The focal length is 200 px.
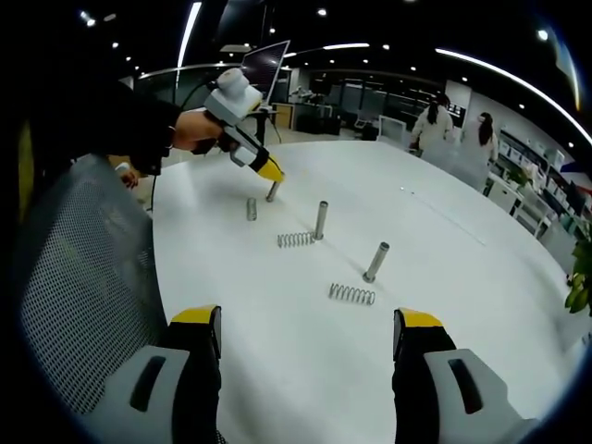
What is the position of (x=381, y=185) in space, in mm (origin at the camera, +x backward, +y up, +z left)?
(-491, 109, -210)

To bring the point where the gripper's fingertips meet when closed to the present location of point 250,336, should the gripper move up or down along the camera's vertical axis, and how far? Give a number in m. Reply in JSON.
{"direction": "down", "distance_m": 0.045}

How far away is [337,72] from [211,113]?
6.08 metres

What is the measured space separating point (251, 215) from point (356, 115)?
5605 millimetres

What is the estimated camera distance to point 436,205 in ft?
1.47

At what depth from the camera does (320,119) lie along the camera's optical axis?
15.279 ft

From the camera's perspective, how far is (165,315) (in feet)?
0.52

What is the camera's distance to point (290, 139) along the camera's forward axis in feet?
13.13

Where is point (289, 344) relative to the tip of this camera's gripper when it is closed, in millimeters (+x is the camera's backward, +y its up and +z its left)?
(-36, -51, 17)

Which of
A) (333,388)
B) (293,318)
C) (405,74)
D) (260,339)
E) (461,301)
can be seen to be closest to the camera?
(333,388)

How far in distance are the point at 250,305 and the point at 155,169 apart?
25.4cm

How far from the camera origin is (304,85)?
4.87 meters

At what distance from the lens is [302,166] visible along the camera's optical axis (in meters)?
0.53

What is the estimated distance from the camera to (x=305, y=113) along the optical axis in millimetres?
4569

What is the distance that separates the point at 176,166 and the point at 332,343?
1.982 feet

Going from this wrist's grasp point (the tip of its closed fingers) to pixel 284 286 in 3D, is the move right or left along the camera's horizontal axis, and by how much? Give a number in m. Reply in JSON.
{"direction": "left", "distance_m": 0.026}

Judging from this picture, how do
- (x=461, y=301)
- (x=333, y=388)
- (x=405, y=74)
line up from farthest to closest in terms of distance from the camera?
1. (x=405, y=74)
2. (x=461, y=301)
3. (x=333, y=388)

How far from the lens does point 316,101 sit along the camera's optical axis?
4.66 metres

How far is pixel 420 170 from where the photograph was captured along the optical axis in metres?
0.71

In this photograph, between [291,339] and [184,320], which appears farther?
[291,339]

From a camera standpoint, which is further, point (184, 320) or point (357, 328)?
point (357, 328)

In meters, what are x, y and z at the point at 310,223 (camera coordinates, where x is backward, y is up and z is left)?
(-0.319, 0.004, -0.011)

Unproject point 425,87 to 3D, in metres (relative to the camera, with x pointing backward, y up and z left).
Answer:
(-3.238, 3.443, -3.014)

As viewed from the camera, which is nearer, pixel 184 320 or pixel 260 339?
pixel 184 320

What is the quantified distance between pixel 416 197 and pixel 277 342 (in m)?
0.49

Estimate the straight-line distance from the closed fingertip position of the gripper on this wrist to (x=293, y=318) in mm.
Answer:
70

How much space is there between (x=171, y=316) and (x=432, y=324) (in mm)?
229
